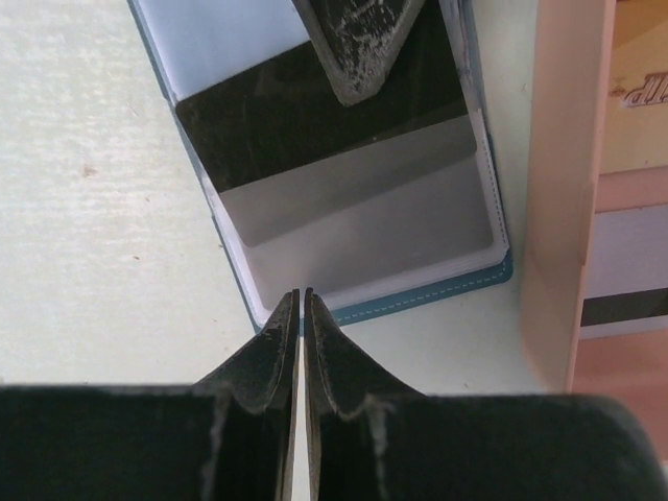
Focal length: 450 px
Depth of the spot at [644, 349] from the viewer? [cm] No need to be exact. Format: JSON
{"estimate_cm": 19}
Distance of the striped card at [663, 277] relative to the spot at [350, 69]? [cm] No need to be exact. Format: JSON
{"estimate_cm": 15}
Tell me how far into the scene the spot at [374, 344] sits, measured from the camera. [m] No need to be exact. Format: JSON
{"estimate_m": 0.19}
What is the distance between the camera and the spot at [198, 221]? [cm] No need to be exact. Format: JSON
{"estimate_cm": 17}
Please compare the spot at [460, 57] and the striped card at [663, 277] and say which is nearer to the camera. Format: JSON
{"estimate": "spot at [460, 57]"}
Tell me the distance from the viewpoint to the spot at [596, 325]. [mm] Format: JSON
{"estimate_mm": 188}
